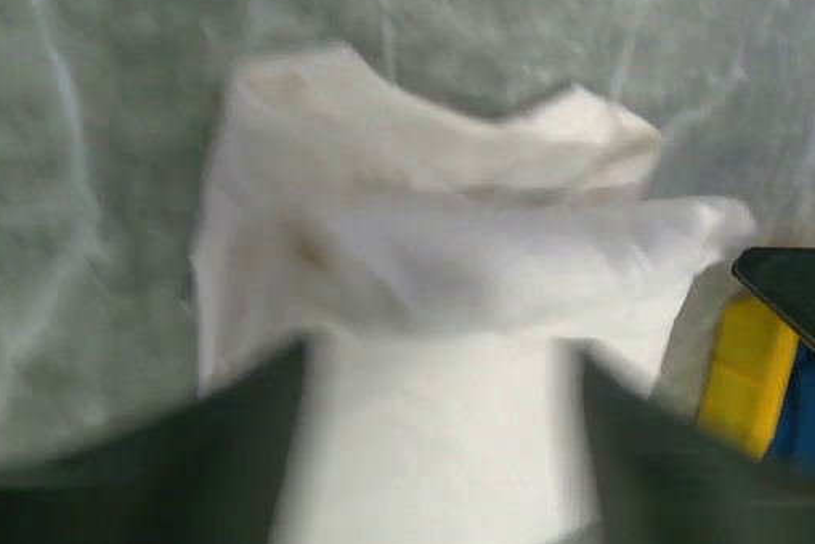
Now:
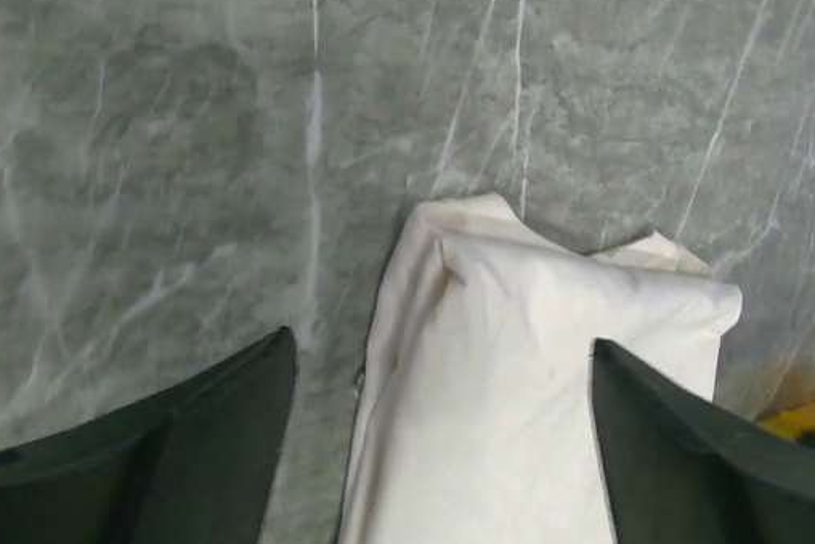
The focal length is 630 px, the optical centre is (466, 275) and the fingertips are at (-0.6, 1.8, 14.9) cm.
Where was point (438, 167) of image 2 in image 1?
[251, 8]
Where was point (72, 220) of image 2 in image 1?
out of view
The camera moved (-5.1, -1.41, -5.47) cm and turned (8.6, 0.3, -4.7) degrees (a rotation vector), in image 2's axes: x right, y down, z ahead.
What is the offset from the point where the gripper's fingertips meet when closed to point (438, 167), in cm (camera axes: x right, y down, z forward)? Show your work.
Same point in image 1: (251, 8)
Lens distortion: small
Without the rotation = (251, 8) rotated by (-8.6, -0.3, 4.7) degrees = (276, 98)
Parallax in x = 276 - 438 = -162 px
Pixels from centre = 276 - 466 = -190 px
Depth = (focal length * move right - pixels from centre * move ahead) / parallax = (630 * (-5.1) - (-190) * (-5.47)) / (-162) = (-3213 - 1039.3) / (-162) = -4252.3 / (-162) = 26.2 cm
Right of the camera = (x - centre x) * depth / focal length = (438 - 466) * 26.2 / 630 = -1.2 cm
Down from the camera = (y - centre y) * depth / focal length = (167 - 275) * 26.2 / 630 = -4.5 cm
From the fingertips = (right, down, depth) - fingertips = (-1.2, -4.5, 26.2) - (-0.6, 1.8, 14.9) = (-0.6, -6.3, 11.3) cm
Between the fingers? no
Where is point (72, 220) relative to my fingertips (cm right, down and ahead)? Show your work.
Same point in image 1: out of view, so can't triangulate
Depth ~ 17.9 cm
Right of the camera = (x - centre x) * depth / focal length = (72 - 466) * 17.9 / 630 = -11.2 cm
Down from the camera = (y - centre y) * depth / focal length = (220 - 275) * 17.9 / 630 = -1.6 cm
From the fingertips = (right, down, depth) - fingertips = (-11.2, -1.6, 17.9) - (-0.6, 1.8, 14.9) = (-10.6, -3.4, 3.0) cm
Between the fingers? no
